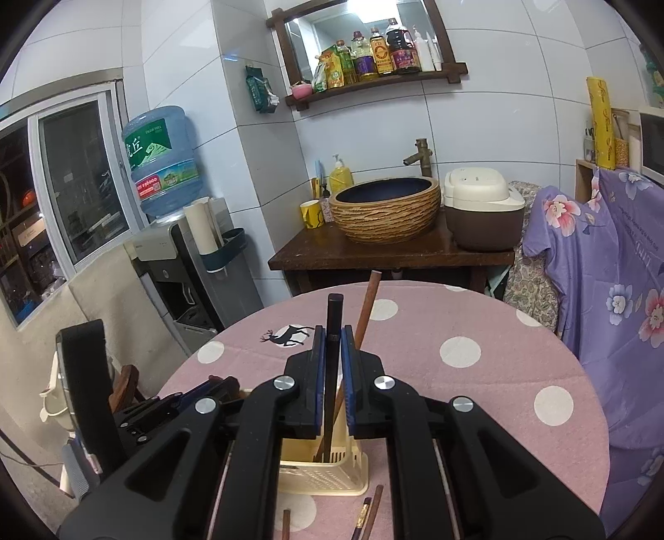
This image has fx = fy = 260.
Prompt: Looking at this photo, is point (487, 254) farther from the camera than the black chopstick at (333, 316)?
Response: Yes.

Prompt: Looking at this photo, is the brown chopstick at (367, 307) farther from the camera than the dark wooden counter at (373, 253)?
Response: No.

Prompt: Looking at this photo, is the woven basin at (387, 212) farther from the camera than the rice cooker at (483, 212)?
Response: Yes.

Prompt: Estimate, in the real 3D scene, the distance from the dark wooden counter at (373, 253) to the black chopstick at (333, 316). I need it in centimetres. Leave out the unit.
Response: 63.1

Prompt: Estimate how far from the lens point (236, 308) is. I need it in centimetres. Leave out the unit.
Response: 95.8

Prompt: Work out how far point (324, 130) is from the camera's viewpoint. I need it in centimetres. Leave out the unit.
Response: 101.8

